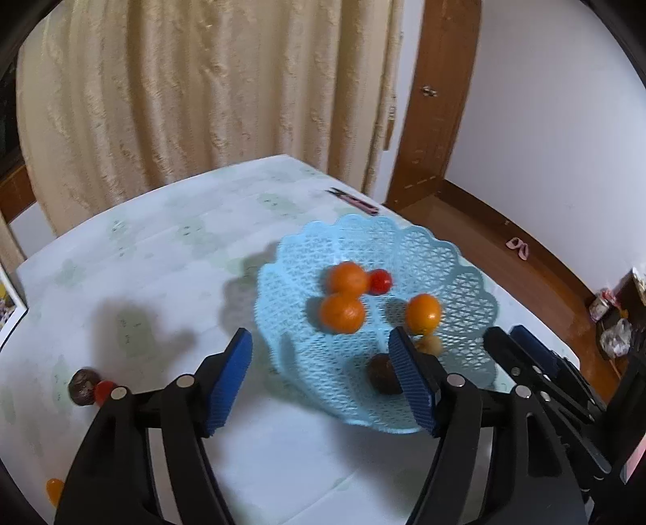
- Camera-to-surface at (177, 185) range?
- ~368 millimetres
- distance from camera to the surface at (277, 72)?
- ~546 millimetres
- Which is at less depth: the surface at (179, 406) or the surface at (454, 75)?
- the surface at (179, 406)
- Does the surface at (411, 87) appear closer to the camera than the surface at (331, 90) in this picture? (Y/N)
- N
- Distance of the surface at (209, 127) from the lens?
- ~506 millimetres
